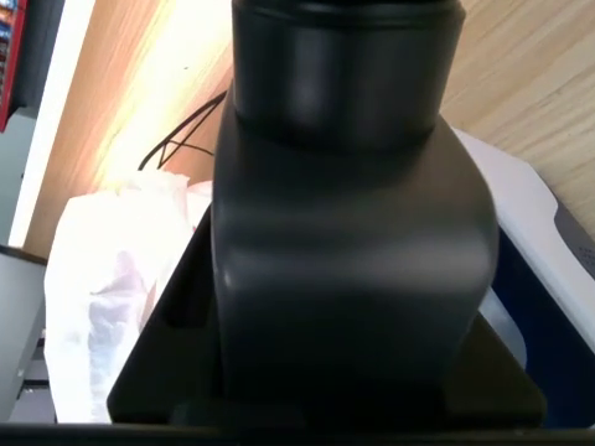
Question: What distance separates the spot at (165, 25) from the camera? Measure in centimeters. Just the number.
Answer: 44.0

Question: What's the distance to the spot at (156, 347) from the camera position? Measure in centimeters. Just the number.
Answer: 7.5

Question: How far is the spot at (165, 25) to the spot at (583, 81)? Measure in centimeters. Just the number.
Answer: 40.8

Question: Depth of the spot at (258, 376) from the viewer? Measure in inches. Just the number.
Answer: 2.5

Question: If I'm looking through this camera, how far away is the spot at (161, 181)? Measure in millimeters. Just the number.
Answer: 319

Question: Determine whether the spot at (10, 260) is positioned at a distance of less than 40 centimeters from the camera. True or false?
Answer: false

